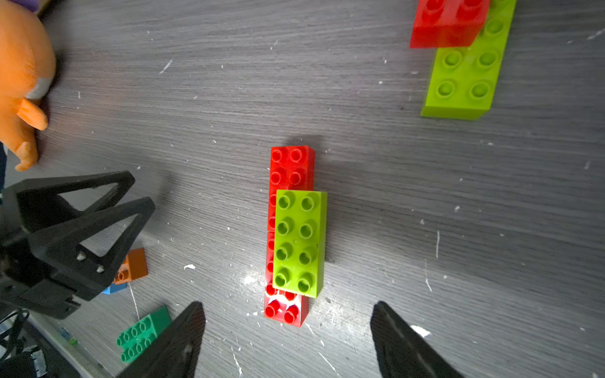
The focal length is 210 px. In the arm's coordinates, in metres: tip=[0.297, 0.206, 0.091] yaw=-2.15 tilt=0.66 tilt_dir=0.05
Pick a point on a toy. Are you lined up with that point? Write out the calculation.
Toy: pixel (448, 21)
Going straight down, the gripper lands at: (320, 280)
Offset right in the image ≈ 0.070 m
Offset up in the image ≈ 0.133 m
Image right, in the arm's axes = (cos(yaw), sin(yaw)) = (cos(-2.15), sin(-2.15)) = (-0.547, -0.837)
Image up, in the arm's axes = (-sin(yaw), cos(yaw)) = (0.837, -0.547)
Move = offset right × image right + offset up × image up = 0.070 × (-0.547, -0.837) + 0.133 × (0.837, -0.547) = (0.073, -0.131) m
New position = tip + move = (0.297, 0.206) + (0.073, -0.131) = (0.370, 0.075) m
Distance to move = √(0.073² + (-0.131)²) = 0.150 m
Lined up (within 0.02 m)? 0.150 ≥ 0.02, so no
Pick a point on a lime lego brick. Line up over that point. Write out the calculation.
Lime lego brick: pixel (299, 255)
Going straight down, the gripper lands at: (320, 280)
Offset right in the image ≈ -0.012 m
Offset up in the image ≈ 0.015 m
Image right, in the arm's axes = (cos(yaw), sin(yaw)) = (cos(-2.15), sin(-2.15)) = (-0.547, -0.837)
Image up, in the arm's axes = (-sin(yaw), cos(yaw)) = (0.837, -0.547)
Move = offset right × image right + offset up × image up = -0.012 × (-0.547, -0.837) + 0.015 × (0.837, -0.547) = (0.019, 0.002) m
New position = tip + move = (0.297, 0.206) + (0.019, 0.002) = (0.316, 0.208) m
Distance to move = √(0.019² + 0.002²) = 0.019 m
Lined up before the move (within 0.02 m)? 0.019 < 0.02, so yes
